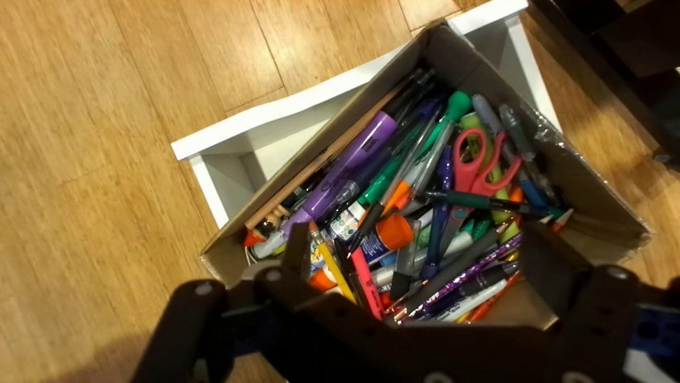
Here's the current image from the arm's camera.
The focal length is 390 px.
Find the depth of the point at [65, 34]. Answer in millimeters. 827
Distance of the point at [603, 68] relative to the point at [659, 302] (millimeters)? 686
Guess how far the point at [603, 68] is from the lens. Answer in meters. 0.652
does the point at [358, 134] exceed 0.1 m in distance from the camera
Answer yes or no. Yes.
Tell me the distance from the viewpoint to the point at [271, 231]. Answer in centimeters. 30.8
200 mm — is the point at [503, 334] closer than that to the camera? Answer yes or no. Yes.
